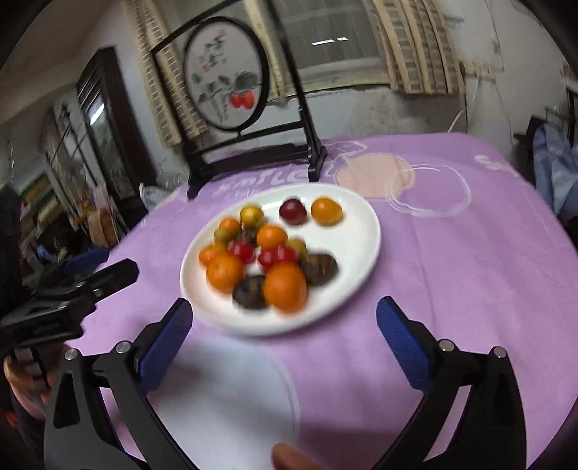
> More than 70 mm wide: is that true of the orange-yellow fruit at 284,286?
No
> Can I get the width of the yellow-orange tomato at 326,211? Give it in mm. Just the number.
40
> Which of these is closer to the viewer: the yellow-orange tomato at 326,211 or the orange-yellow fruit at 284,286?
orange-yellow fruit
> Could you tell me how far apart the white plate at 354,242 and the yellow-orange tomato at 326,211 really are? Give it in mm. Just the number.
55
